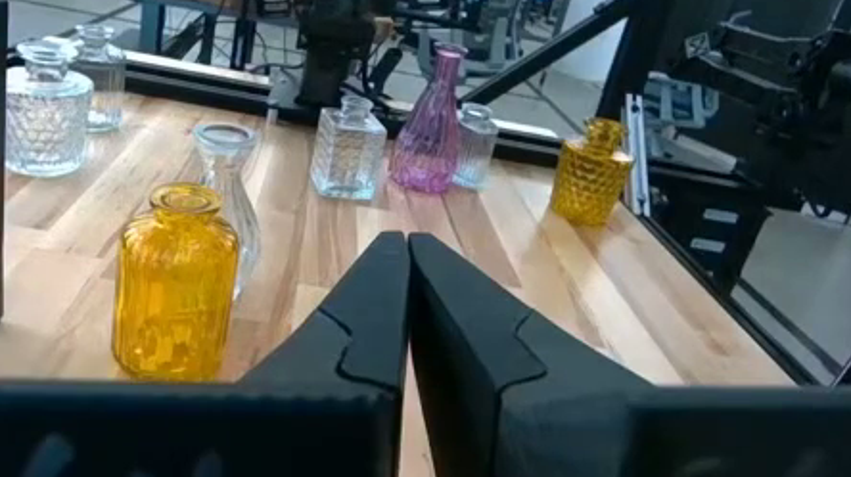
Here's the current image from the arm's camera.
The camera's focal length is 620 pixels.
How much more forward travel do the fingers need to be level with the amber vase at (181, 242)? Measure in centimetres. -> 17.2 centimetres
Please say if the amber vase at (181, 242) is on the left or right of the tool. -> left
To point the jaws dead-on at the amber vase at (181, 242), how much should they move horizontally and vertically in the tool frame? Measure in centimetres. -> left by 9.6 centimetres, down by 8.9 centimetres
